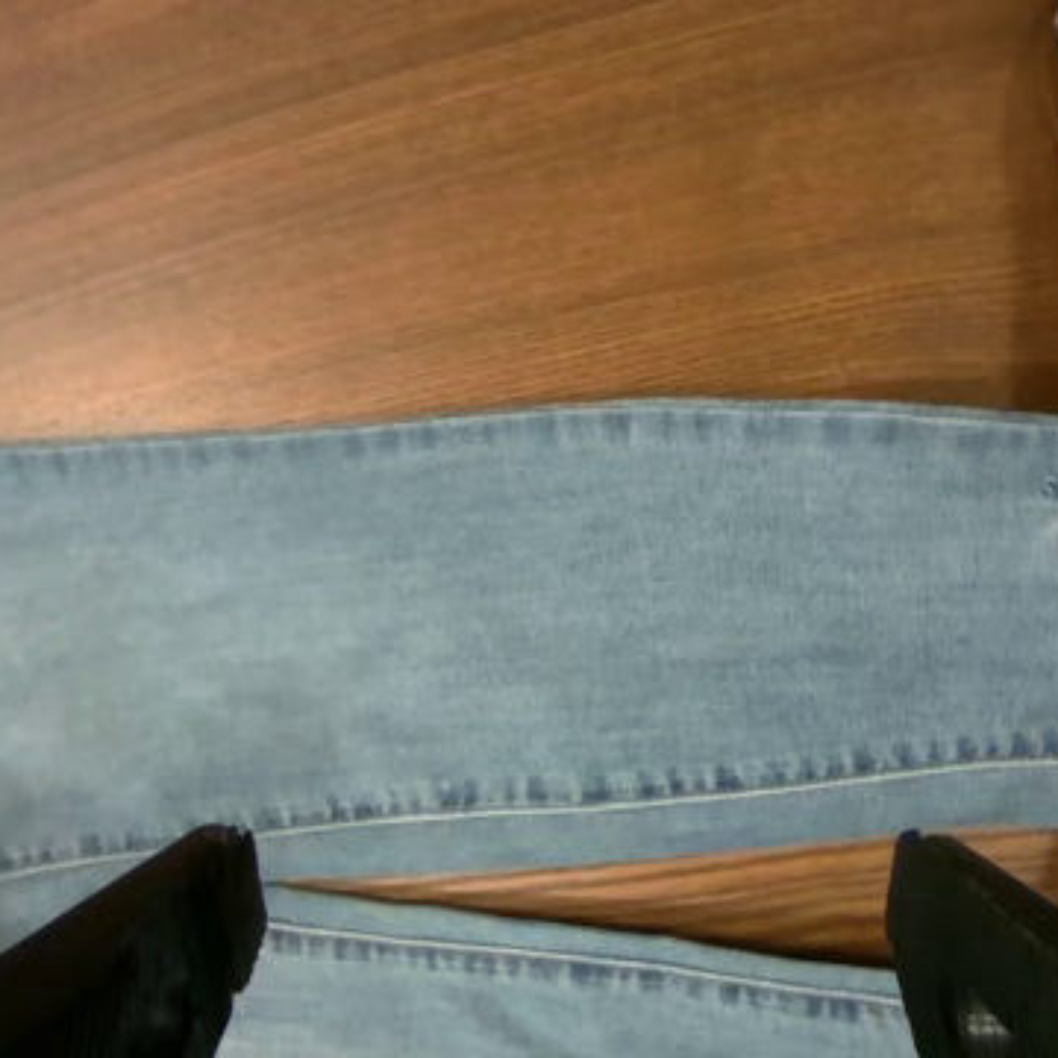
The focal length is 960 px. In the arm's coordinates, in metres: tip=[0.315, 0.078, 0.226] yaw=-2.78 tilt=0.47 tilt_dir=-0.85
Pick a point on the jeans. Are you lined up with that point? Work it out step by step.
Jeans: pixel (656, 627)
Going straight down, the gripper lands at: (697, 635)
Gap right in the picture: about -0.014 m
Gap up in the picture: about 0.002 m
Picture right, in the arm's axes = (cos(yaw), sin(yaw)) = (cos(-2.78), sin(-2.78)) = (-0.935, -0.354)
Picture up, in the arm's axes = (-sin(yaw), cos(yaw)) = (0.354, -0.935)
Move = gap right * picture right + gap up * picture up = -0.014 * (-0.935, -0.354) + 0.002 * (0.354, -0.935) = (0.014, 0.003) m
Goal = tip + move = (0.315, 0.078) + (0.014, 0.003) = (0.329, 0.081) m
Distance to move = sqrt(0.014^2 + 0.003^2) = 0.014 m
Lined up (within 0.02 m)? 0.014 < 0.02, so yes
